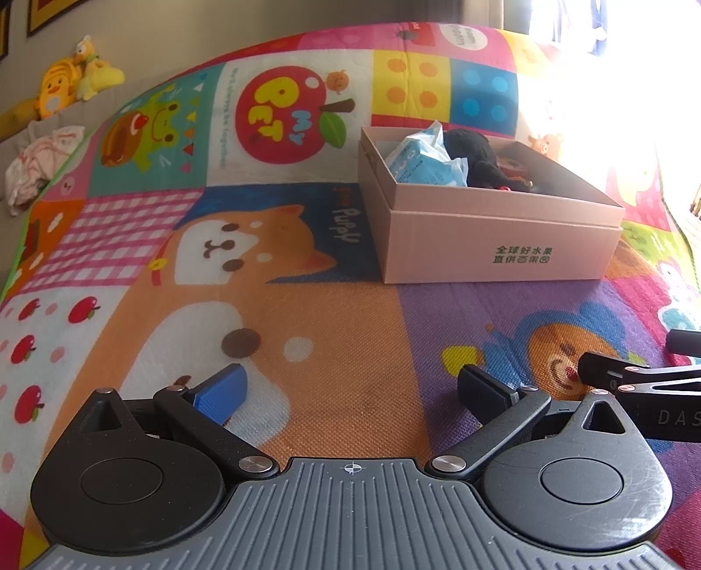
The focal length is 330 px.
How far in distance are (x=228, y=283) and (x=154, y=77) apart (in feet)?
3.45

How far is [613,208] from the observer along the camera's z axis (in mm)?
181

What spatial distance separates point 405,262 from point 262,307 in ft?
0.30

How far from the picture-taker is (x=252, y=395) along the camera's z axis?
14.6 centimetres

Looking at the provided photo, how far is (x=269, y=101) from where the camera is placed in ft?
1.12

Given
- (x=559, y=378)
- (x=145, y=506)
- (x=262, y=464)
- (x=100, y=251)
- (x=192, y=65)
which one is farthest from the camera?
(x=192, y=65)

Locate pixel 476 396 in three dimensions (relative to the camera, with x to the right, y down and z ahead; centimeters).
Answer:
(4.8, 4.1, 11.6)

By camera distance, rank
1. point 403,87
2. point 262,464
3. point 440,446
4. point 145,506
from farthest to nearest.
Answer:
point 403,87, point 440,446, point 262,464, point 145,506

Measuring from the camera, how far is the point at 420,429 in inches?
5.23

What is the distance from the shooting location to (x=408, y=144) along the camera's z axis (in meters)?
0.23

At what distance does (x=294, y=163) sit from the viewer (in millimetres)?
366

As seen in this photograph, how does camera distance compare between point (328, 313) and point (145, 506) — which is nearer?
point (145, 506)

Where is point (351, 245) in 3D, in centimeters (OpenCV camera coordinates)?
(0.0, -3.5, 25.4)

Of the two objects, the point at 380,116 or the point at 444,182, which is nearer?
the point at 444,182

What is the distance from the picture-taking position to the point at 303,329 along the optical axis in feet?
0.60

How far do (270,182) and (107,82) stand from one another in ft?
3.36

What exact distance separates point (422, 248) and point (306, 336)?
86mm

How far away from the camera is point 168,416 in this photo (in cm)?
7.8

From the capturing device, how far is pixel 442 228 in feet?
0.61

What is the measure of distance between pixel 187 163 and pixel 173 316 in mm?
255

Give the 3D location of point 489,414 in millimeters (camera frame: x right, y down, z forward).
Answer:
(50, 45, 106)

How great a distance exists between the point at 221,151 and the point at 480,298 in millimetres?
334

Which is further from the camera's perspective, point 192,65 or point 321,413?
point 192,65
